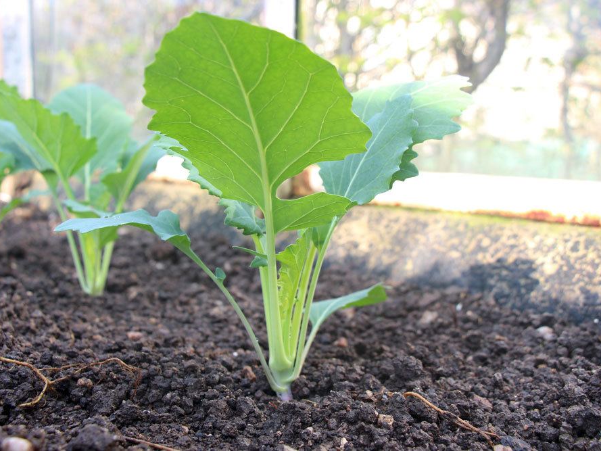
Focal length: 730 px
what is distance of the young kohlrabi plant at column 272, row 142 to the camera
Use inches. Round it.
11 in
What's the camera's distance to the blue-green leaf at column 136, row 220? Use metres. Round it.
0.30 m
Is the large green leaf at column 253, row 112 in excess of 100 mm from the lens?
yes
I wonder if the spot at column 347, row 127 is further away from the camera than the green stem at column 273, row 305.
no
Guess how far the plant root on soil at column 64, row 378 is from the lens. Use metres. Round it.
0.32 m
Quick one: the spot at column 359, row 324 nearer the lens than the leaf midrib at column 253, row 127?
no
